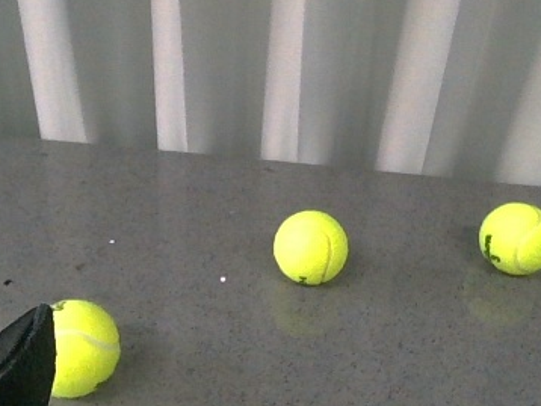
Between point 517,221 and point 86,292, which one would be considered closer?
point 86,292

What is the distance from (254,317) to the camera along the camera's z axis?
512mm

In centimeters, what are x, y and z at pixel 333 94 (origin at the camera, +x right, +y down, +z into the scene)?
(7.4, -12.9, 71.9)

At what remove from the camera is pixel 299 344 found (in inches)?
19.20

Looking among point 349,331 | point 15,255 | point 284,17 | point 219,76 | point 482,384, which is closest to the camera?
point 482,384

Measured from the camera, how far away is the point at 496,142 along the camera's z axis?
753 mm

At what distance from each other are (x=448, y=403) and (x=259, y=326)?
157 mm

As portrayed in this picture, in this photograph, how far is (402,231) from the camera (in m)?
0.652

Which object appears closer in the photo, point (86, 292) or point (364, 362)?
point (364, 362)

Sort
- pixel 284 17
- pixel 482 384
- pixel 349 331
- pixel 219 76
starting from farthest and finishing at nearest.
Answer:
pixel 219 76, pixel 284 17, pixel 349 331, pixel 482 384

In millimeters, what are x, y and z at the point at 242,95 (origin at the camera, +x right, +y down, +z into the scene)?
(-34, -130, 731)

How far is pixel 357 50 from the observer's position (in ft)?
2.290

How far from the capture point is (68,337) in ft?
1.311

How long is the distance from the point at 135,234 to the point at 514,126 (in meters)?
0.465

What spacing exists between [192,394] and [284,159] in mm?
392

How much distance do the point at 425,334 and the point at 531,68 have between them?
0.363 meters

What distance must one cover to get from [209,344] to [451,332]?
205 millimetres

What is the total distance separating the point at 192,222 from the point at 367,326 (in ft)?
0.716

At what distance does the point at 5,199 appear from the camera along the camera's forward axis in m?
0.641

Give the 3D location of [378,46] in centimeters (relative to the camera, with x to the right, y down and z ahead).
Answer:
(12.2, -17.8, 69.2)

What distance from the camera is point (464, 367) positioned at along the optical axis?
1.581 ft

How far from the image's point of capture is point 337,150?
0.766 meters

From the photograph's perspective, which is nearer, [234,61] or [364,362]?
[364,362]
